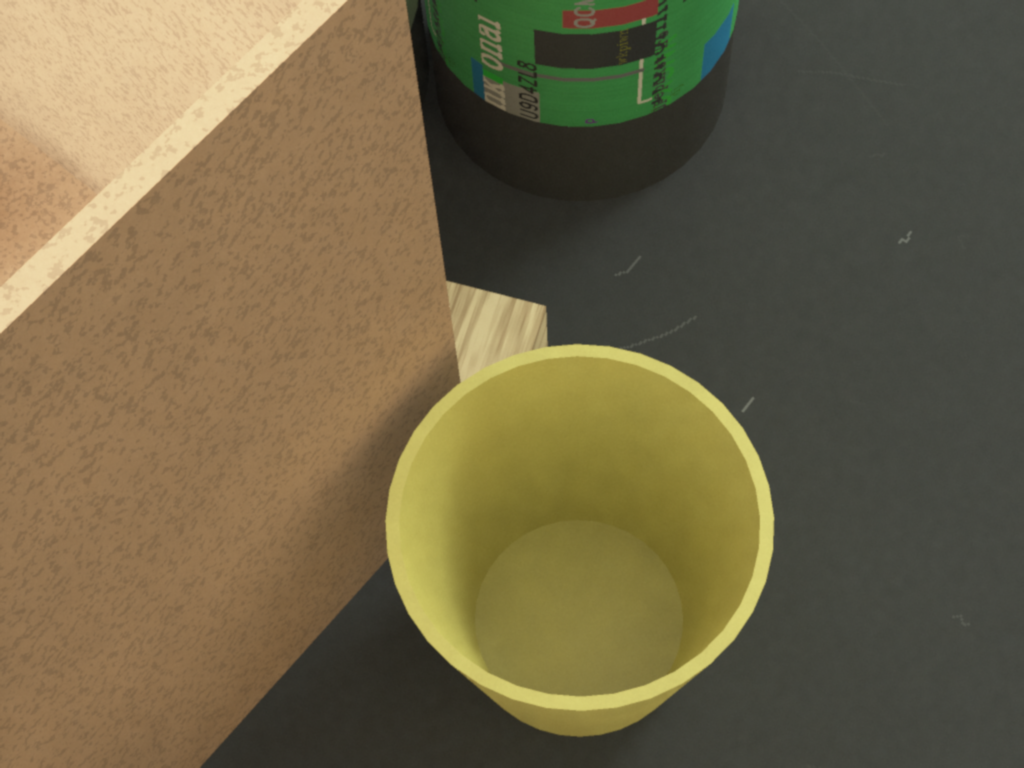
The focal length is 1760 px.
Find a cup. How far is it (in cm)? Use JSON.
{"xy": [579, 533], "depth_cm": 46.8}
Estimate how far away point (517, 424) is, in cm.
42.5
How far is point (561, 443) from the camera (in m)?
0.44
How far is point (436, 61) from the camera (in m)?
0.50
